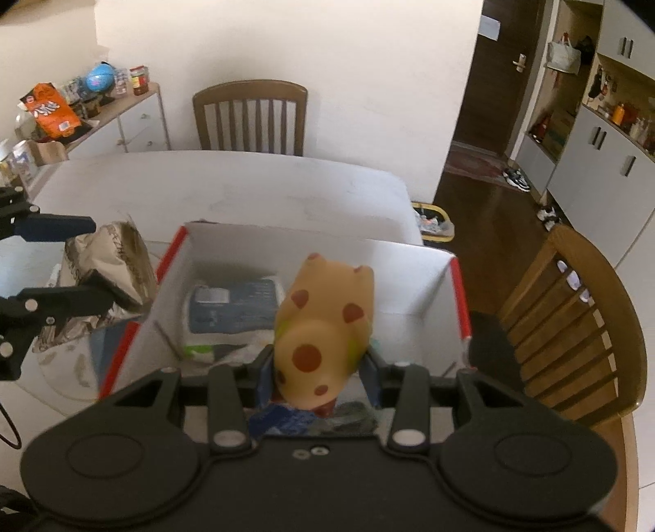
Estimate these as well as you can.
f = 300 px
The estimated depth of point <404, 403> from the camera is 3 inches.
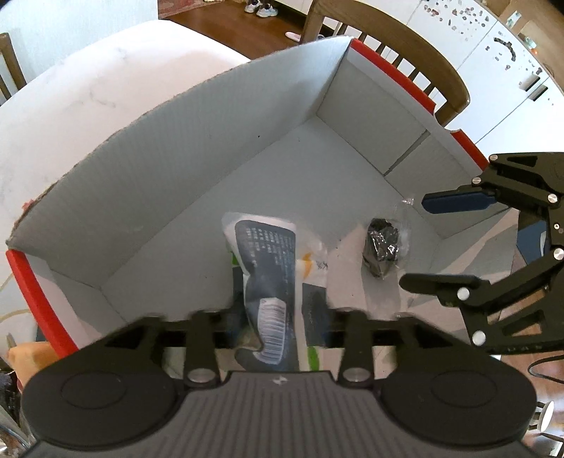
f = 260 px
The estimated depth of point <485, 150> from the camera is 50 inches.
